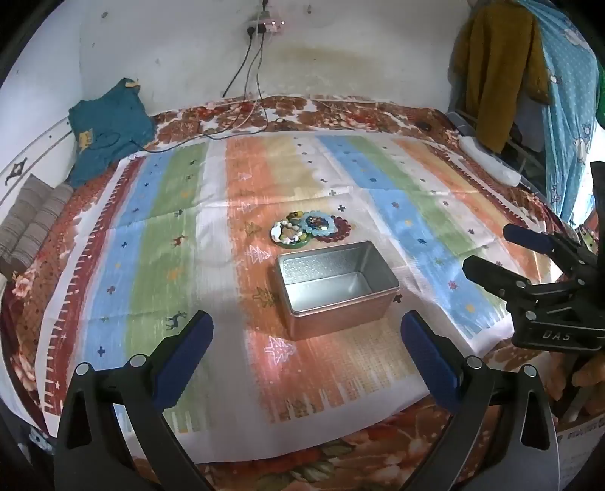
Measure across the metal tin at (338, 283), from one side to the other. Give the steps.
Physical span ~ 11.2 cm
Edge pixels: (331, 246), (347, 328)
Span in the image = sqrt((347 - 331)**2 + (328 - 246)**2) = 84 px
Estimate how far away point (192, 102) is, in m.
0.854
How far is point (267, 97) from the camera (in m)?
0.922
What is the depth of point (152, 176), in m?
0.529
